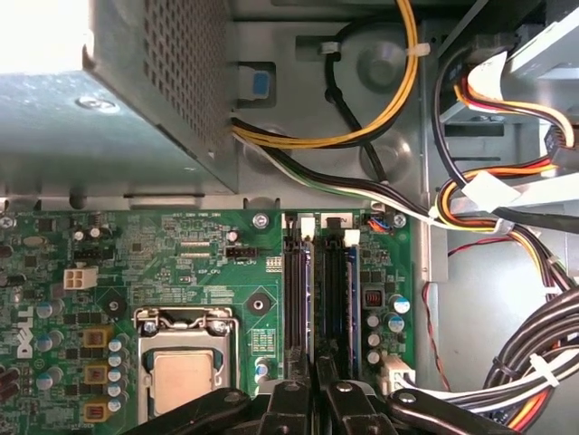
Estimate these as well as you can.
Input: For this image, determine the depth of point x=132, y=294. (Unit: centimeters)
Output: 18 cm
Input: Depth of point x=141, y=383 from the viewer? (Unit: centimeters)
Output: 18 cm
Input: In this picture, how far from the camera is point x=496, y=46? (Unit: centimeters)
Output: 13 cm
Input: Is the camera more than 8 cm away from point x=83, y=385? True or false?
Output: true
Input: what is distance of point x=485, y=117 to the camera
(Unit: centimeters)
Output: 19 cm
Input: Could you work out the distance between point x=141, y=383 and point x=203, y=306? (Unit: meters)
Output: 0.05 m
